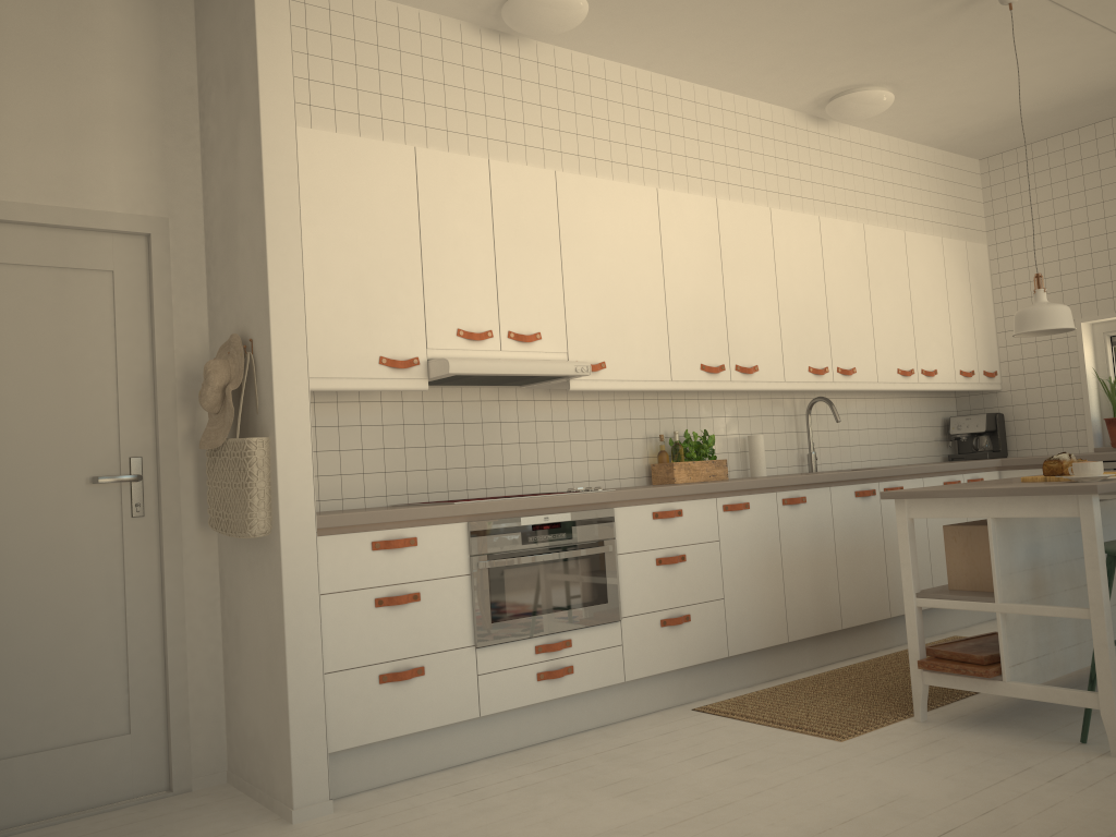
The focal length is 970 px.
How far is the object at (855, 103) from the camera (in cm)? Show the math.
Endpoints: (824, 110), (894, 98)
Real size ≈ 37.5 cm
Size in the image = √((894 - 824)² + (110 - 98)²) = 71 px
Depth = focal length · real size / size in the image = 970 · 37.5 / 71 = 512.3 cm
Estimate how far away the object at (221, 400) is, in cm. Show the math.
Endpoints: (231, 334), (211, 449)
Real size ≈ 39.1 cm
Size in the image = √((231 - 211)² + (449 - 334)²) = 117 px
Depth = focal length · real size / size in the image = 970 · 39.1 / 117 = 324.2 cm
